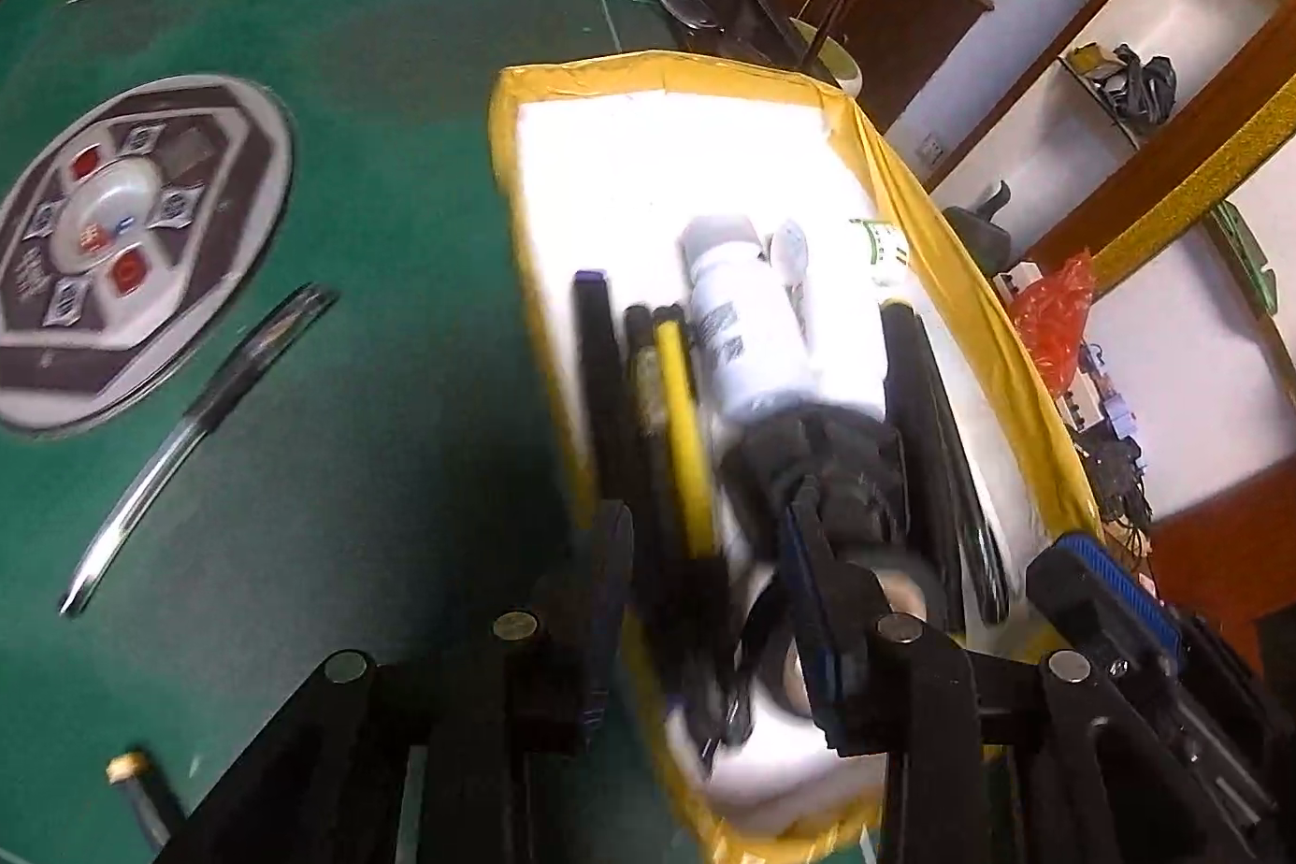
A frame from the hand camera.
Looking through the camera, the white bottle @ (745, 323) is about 19 cm away.
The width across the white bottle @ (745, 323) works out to 4 cm.
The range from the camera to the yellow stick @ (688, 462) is 17 cm.
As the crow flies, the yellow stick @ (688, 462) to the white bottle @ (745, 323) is 5 cm.
